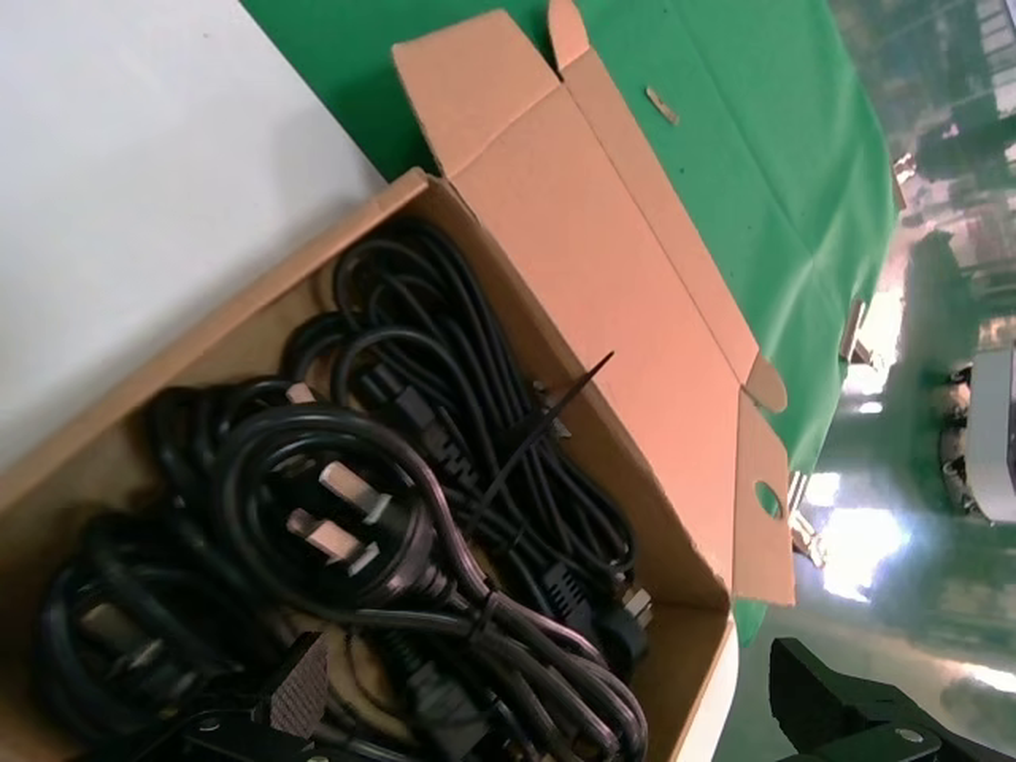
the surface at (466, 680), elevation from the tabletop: 3.2 cm.
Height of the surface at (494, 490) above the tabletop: 3.1 cm.
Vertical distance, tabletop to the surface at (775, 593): 4.9 cm.
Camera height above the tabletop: 23.0 cm.
